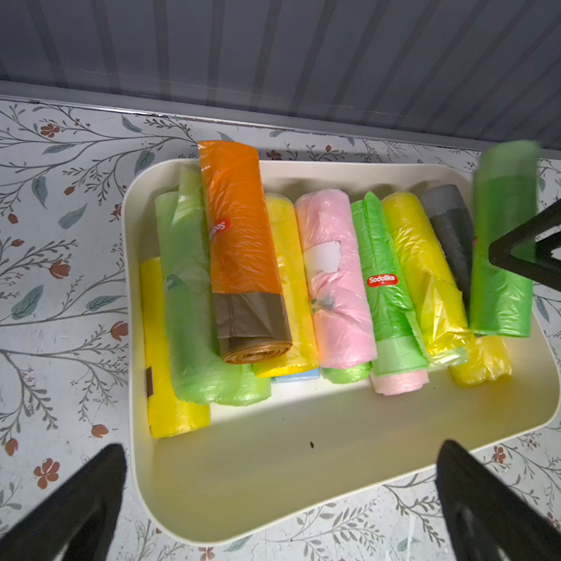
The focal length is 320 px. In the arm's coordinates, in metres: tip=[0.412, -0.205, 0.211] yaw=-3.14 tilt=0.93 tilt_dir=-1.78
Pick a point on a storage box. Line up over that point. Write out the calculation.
Storage box: at (284, 454)
Going straight down, the gripper lands at: (217, 445)
Gap right in the picture ~ 0.057 m
Gap up in the picture ~ -0.007 m
Picture right, in the arm's axes = (cos(yaw), sin(yaw)) = (cos(-3.14), sin(-3.14)) = (-1.000, -0.002)
Picture up, in the arm's axes = (-sin(yaw), cos(yaw)) = (0.002, -1.000)
Move = gap right * picture right + gap up * picture up = 0.057 * (-1.000, -0.002) + (-0.007) * (0.002, -1.000) = (-0.057, 0.007) m
Goal = tip + move = (0.412, -0.205) + (-0.057, 0.007) = (0.355, -0.198) m
Distance to move = sqrt((-0.057)**2 + 0.007**2) = 0.057 m
Lined up before the move (within 0.02 m)? 0.057 >= 0.02, so no
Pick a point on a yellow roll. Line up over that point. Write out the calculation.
Yellow roll: at (174, 417)
Going straight down, the gripper lands at: (217, 445)
Gap right in the picture ~ -0.036 m
Gap up in the picture ~ 0.017 m
Picture right, in the arm's axes = (cos(yaw), sin(yaw)) = (cos(-3.14), sin(-3.14)) = (-1.000, -0.002)
Picture up, in the arm's axes = (-sin(yaw), cos(yaw)) = (0.002, -1.000)
Move = gap right * picture right + gap up * picture up = -0.036 * (-1.000, -0.002) + 0.017 * (0.002, -1.000) = (0.036, -0.017) m
Goal = tip + move = (0.412, -0.205) + (0.036, -0.017) = (0.448, -0.222) m
Distance to move = sqrt(0.036**2 + (-0.017)**2) = 0.040 m
Lined up before the move (within 0.02 m)? 0.040 >= 0.02, so no
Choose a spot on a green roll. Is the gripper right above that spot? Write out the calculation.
Green roll: at (505, 182)
Going straight down, the gripper lands at: (217, 445)
Gap right in the picture ~ 0.197 m
Gap up in the picture ~ 0.178 m
Picture right, in the arm's axes = (cos(yaw), sin(yaw)) = (cos(-3.14), sin(-3.14)) = (-1.000, -0.002)
Picture up, in the arm's axes = (-sin(yaw), cos(yaw)) = (0.002, -1.000)
Move = gap right * picture right + gap up * picture up = 0.197 * (-1.000, -0.002) + 0.178 * (0.002, -1.000) = (-0.197, -0.178) m
Goal = tip + move = (0.412, -0.205) + (-0.197, -0.178) = (0.215, -0.383) m
Distance to move = sqrt((-0.197)**2 + (-0.178)**2) = 0.266 m
Lined up (within 0.02 m)? 0.266 >= 0.02, so no
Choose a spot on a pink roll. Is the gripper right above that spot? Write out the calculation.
Pink roll: at (342, 320)
Going straight down, the gripper lands at: (217, 445)
Gap right in the picture ~ 0.074 m
Gap up in the picture ~ 0.078 m
Picture right, in the arm's axes = (cos(yaw), sin(yaw)) = (cos(-3.14), sin(-3.14)) = (-1.000, -0.002)
Picture up, in the arm's axes = (-sin(yaw), cos(yaw)) = (0.002, -1.000)
Move = gap right * picture right + gap up * picture up = 0.074 * (-1.000, -0.002) + 0.078 * (0.002, -1.000) = (-0.074, -0.078) m
Goal = tip + move = (0.412, -0.205) + (-0.074, -0.078) = (0.338, -0.283) m
Distance to move = sqrt((-0.074)**2 + (-0.078)**2) = 0.108 m
Lined up (within 0.02 m)? 0.108 >= 0.02, so no
